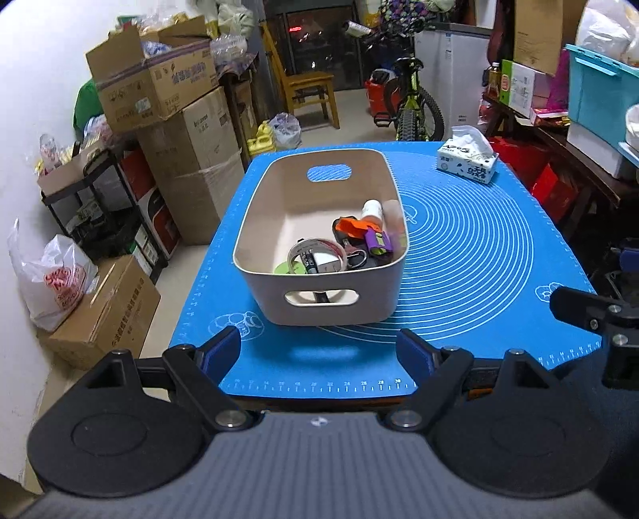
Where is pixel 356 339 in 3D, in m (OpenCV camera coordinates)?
(0.046, 0.102, 0.374)

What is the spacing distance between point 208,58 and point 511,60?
1.40 m

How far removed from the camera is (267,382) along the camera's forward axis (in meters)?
0.34

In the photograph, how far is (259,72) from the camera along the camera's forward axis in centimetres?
183.7

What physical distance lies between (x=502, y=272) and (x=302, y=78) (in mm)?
2183

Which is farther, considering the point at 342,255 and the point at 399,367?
the point at 342,255

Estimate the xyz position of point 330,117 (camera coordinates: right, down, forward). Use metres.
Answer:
(0.083, -1.221, 2.350)

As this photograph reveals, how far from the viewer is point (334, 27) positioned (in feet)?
8.11

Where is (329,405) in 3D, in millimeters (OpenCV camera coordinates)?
(11, 171, 321)

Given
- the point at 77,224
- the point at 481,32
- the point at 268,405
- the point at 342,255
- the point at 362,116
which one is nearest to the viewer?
the point at 268,405

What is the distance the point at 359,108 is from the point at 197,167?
2.01 metres

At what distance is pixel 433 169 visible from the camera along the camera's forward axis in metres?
0.66

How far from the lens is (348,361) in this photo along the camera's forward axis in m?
0.35

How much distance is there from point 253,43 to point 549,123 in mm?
1911

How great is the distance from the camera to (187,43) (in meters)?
0.95

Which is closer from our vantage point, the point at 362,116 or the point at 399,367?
the point at 399,367

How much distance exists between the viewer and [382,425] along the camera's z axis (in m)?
0.06

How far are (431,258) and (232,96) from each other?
129.9 cm

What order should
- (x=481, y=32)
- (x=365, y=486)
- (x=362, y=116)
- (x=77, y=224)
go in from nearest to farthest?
(x=365, y=486), (x=77, y=224), (x=481, y=32), (x=362, y=116)

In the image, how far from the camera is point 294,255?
449 mm

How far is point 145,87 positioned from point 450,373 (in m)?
1.07

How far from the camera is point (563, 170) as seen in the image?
0.85 m

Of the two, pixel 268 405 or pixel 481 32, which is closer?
pixel 268 405
